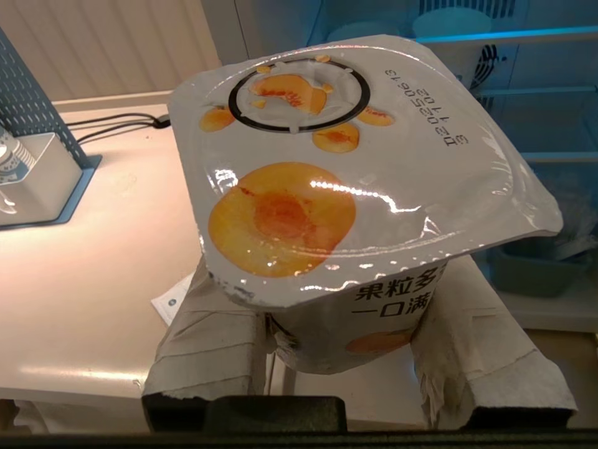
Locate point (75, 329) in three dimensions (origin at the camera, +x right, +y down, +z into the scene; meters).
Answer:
(-0.328, 0.154, 0.589)

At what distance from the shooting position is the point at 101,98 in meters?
1.012

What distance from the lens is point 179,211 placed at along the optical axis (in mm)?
725

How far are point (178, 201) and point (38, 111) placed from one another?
310 mm

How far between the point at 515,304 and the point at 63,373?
0.584 m

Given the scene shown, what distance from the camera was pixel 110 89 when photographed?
3.279 feet

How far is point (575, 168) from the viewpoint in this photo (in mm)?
402

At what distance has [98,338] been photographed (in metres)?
0.573

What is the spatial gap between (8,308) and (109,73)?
0.593 meters

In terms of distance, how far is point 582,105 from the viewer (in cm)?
45.3

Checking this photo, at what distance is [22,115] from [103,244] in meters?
0.302

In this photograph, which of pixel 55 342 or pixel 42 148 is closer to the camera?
pixel 55 342

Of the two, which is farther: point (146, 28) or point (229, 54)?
point (146, 28)

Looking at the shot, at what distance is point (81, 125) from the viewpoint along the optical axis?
0.979 meters

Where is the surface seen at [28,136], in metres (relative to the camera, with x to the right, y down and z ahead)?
(-0.520, -0.168, 0.772)

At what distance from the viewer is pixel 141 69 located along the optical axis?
3.112ft
